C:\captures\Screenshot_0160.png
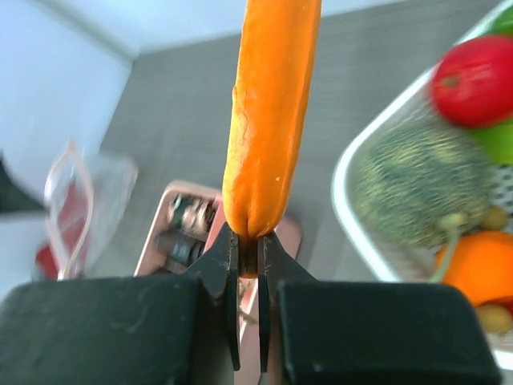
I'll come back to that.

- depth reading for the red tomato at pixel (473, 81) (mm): 259
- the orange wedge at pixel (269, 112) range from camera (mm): 111
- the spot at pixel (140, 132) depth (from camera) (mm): 794
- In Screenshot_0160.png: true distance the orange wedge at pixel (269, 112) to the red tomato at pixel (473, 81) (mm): 239
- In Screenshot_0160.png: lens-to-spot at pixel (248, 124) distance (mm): 112
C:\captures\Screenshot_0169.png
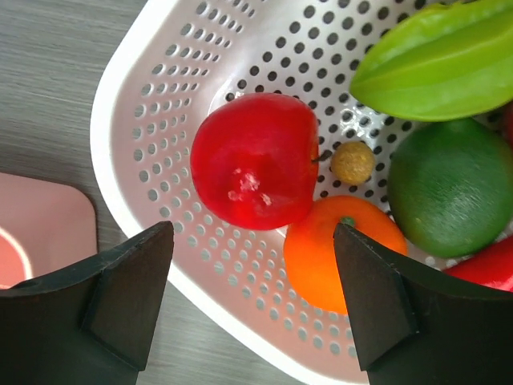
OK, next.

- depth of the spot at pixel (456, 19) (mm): 146
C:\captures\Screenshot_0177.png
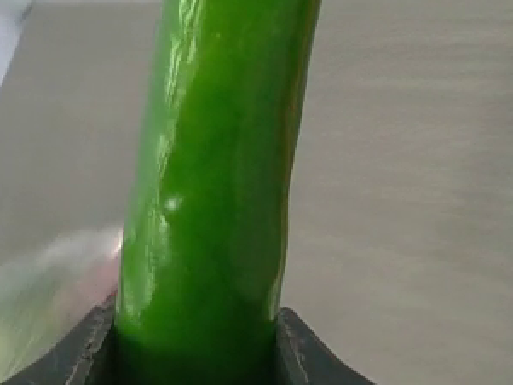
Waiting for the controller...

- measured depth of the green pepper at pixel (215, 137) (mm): 108
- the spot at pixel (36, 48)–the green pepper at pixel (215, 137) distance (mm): 827
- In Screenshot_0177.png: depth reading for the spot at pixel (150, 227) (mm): 112
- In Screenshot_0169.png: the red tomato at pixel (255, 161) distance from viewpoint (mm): 149
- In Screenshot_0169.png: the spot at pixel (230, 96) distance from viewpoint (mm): 213
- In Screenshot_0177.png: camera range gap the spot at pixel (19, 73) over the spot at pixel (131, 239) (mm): 757
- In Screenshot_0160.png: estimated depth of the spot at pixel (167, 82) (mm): 789
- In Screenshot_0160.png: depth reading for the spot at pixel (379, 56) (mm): 452
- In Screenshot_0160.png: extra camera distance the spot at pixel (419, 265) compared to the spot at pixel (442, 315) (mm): 290
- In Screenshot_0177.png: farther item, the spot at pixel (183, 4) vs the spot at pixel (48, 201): spot at pixel (48, 201)
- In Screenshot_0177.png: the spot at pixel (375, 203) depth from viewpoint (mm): 495
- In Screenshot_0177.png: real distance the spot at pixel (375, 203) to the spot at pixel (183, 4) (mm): 401
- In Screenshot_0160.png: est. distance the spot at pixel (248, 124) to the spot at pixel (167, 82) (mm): 756
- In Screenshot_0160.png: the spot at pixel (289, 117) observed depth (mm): 112
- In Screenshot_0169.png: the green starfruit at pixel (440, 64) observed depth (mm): 150
